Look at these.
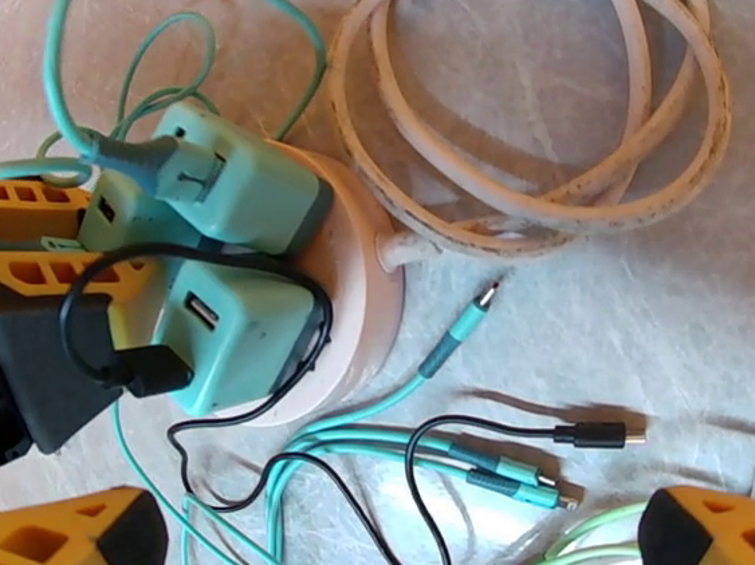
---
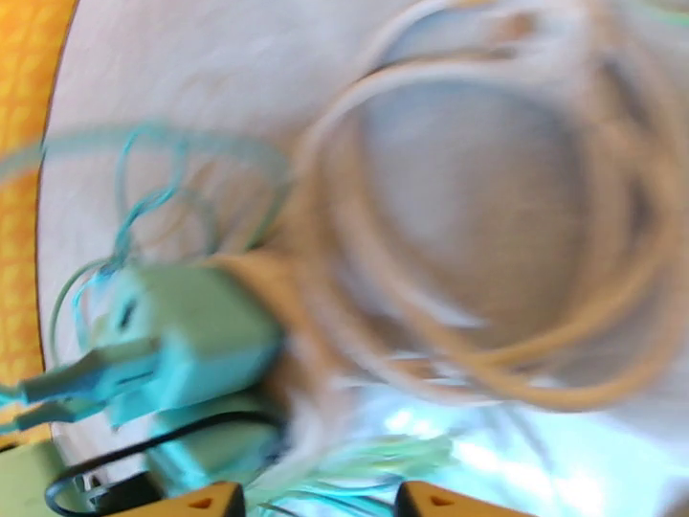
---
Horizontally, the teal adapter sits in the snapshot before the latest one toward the left.
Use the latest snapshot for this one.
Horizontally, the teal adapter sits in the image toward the left.
